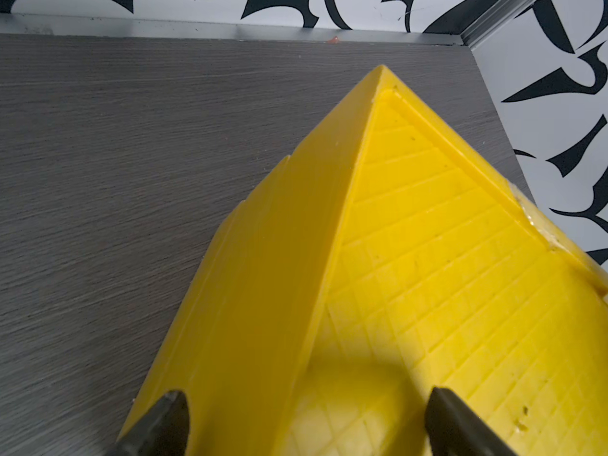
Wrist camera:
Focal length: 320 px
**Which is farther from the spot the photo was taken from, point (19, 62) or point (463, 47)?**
point (463, 47)

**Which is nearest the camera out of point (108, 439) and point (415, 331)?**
point (415, 331)

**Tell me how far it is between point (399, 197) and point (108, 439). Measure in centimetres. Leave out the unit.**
25.5

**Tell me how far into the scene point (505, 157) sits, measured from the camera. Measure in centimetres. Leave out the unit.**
61.3

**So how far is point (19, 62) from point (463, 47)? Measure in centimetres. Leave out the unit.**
70.1

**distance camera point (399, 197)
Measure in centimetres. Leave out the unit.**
11.5

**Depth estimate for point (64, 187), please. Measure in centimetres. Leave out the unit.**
25.3

